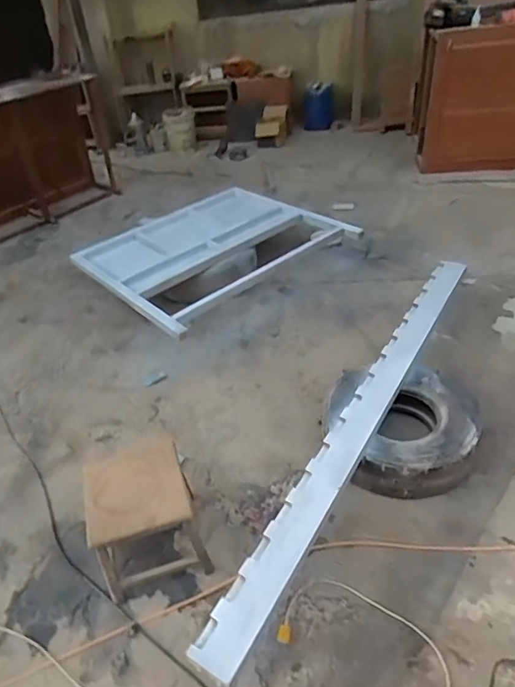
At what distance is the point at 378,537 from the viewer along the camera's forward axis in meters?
1.424

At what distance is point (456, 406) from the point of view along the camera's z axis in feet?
5.319

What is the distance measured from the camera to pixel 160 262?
233.3 cm

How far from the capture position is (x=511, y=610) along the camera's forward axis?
48.92 inches

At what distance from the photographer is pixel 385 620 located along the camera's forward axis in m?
1.242

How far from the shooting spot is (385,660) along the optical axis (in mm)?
1173

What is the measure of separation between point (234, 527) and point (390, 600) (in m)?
0.488

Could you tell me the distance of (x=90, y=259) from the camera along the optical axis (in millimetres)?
2386

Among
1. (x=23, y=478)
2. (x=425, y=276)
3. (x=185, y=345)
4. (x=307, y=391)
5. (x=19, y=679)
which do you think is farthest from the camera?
(x=425, y=276)

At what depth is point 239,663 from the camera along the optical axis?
101.9cm

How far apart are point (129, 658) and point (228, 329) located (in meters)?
1.375

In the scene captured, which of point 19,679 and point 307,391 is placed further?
point 307,391

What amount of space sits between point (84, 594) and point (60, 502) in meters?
0.338

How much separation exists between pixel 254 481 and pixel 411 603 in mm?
585

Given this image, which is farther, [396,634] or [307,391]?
[307,391]

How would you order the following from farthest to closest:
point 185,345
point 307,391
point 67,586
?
point 185,345 > point 307,391 > point 67,586

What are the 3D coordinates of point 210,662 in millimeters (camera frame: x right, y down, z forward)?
(-103, 696, 1017)

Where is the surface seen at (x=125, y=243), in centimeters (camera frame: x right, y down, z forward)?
(-68.0, -50.7, 249.3)

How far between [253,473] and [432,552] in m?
0.591

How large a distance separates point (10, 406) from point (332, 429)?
4.378ft

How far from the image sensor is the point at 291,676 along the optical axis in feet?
3.800

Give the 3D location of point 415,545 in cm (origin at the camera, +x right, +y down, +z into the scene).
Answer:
(45.5, 58.5, 139.9)
